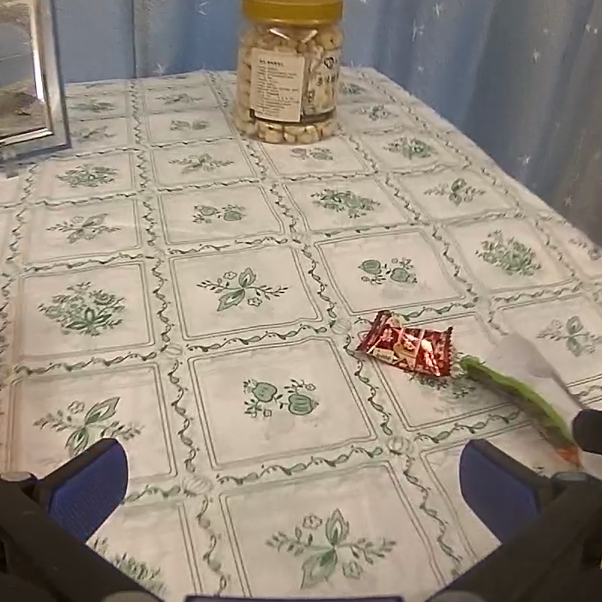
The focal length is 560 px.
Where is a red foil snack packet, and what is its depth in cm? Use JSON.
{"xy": [419, 351], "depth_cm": 30.8}
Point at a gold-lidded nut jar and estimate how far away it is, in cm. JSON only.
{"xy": [290, 42], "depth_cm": 45.9}
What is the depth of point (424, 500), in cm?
24.9
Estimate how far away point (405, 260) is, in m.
0.39
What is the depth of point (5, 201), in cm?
40.7
